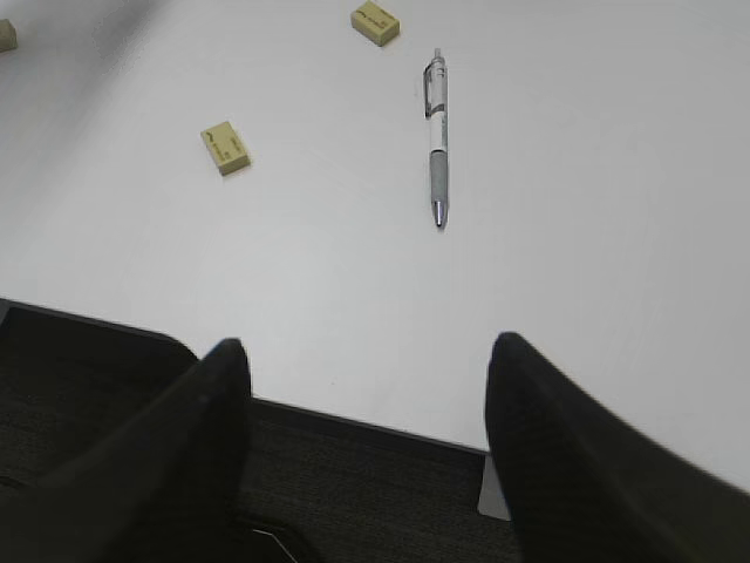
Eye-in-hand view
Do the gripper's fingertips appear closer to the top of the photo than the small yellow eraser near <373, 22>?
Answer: no
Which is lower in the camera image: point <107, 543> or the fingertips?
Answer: point <107, 543>
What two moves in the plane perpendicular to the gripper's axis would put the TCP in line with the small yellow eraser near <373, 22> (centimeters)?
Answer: right by 0.8 cm, up by 5.6 cm
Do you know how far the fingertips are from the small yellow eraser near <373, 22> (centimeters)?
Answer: approx 37.1 cm
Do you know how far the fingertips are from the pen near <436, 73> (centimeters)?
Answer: approx 33.6 cm
